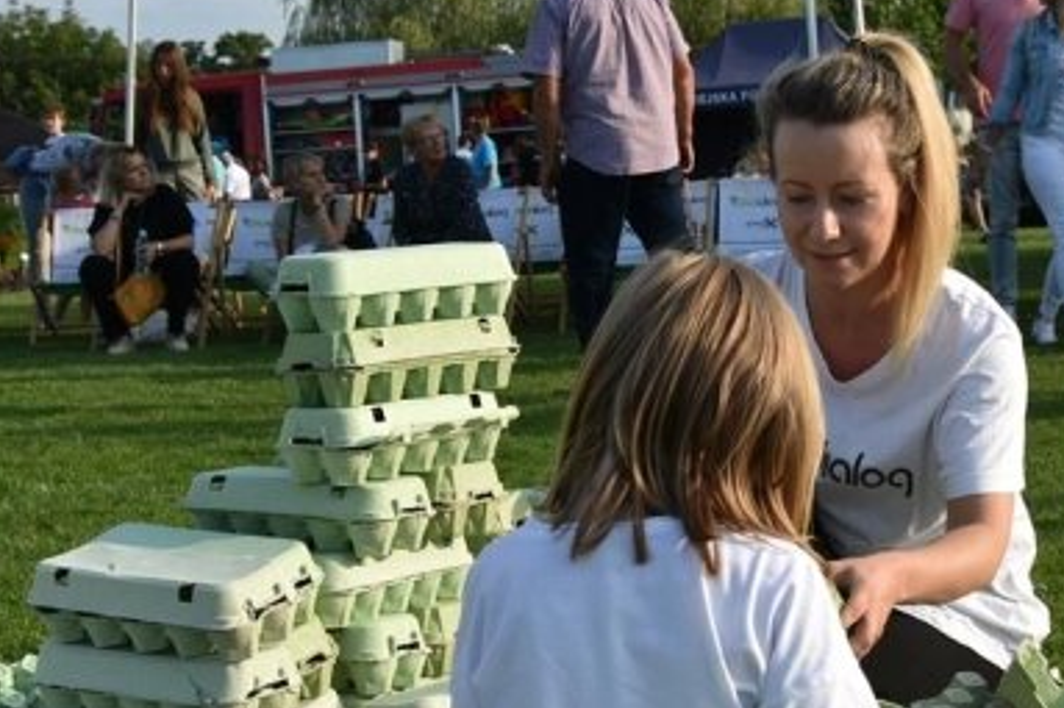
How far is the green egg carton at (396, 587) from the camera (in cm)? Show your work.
Edges: (319, 593), (466, 579)
Actual size ≈ 26.0 cm
Size in pixels = √((466 − 319)² + (593 − 579)²) = 148 px
Focal length ≈ 2010 px
Depth = focal length × actual size ÷ size in pixels = 2010 × 26.0 ÷ 148 = 353.1 cm
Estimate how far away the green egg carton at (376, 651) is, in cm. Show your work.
Edges: (337, 658), (428, 658)
Actual size ≈ 16.0 cm
Size in pixels = 428 − 337 = 91 px
Depth = focal length × actual size ÷ size in pixels = 2010 × 16.0 ÷ 91 = 353.4 cm
